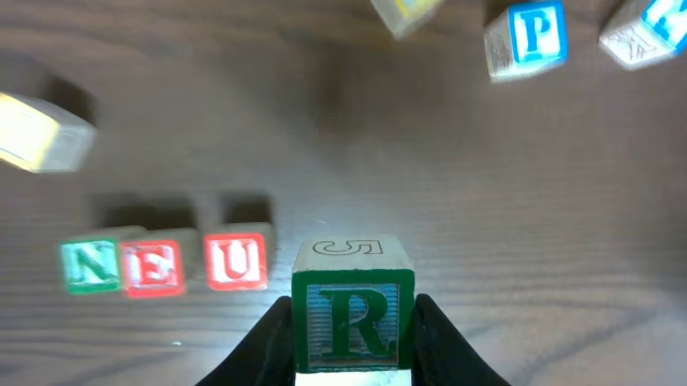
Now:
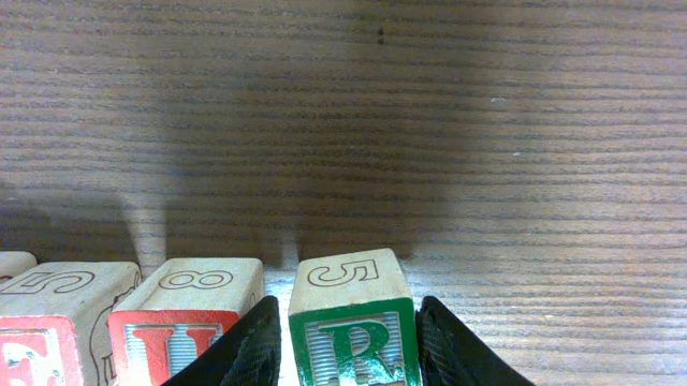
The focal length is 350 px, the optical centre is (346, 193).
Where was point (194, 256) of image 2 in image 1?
[227, 223]
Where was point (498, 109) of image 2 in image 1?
[374, 137]
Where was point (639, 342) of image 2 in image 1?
[475, 259]
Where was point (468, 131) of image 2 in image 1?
[360, 149]
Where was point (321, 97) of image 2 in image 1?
[286, 138]
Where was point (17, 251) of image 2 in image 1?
[138, 226]
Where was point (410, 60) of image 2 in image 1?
[327, 118]
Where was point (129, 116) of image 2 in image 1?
[194, 154]
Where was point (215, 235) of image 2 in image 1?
[237, 211]
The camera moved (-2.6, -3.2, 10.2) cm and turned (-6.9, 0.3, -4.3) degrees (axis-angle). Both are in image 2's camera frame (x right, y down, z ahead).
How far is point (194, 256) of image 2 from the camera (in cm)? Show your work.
Match in image 1: (227, 223)
Lens distortion: small
Without the rotation = (227, 223) rotated by (6.9, -0.3, 4.3) degrees = (225, 172)
Disparity in y = 172 − 256 = -84 px
Pixels from centre = 172 − 193 = -21 px
Depth = (focal length × move down − pixels from centre × move ahead) / disparity = (350 × (-3.2) − (-21) × 10.2) / (-84) = (-1120 − (-214.2)) / (-84) = -905.8 / (-84) = 10.8 cm
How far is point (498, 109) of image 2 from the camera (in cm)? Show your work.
Match in image 1: (374, 137)
Lens distortion: small
Without the rotation = (374, 137) rotated by (6.9, -0.3, 4.3) degrees = (379, 95)
Disparity in x = 379 − 498 = -119 px
Pixels from centre = 379 − 346 = 33 px
Depth = (focal length × move right − pixels from centre × move ahead) / disparity = (350 × (-2.6) − 33 × 10.2) / (-119) = (-910 − 336.6) / (-119) = -1246.6 / (-119) = 10.5 cm
